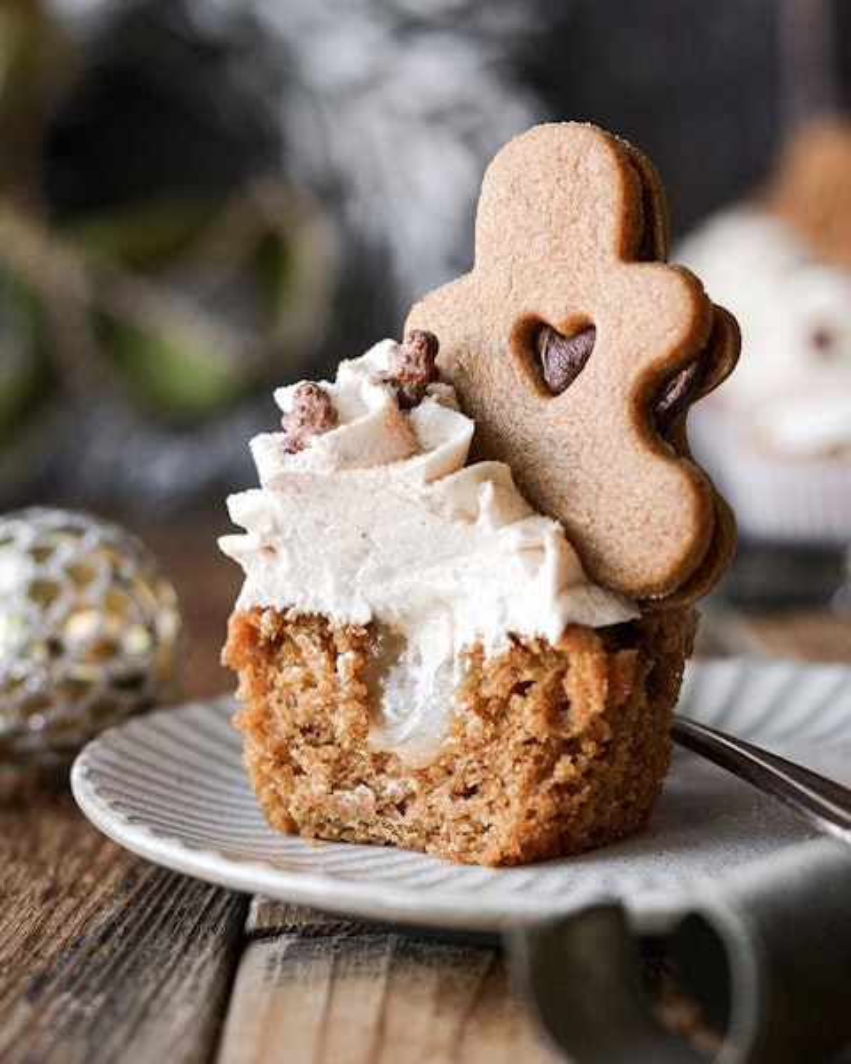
the cupcake at 476,539 z-depth: 336 mm
lens-to-chocolate chunk topping at 413,367 distance: 344 mm
measured depth of the brown cupcake base: 341 mm
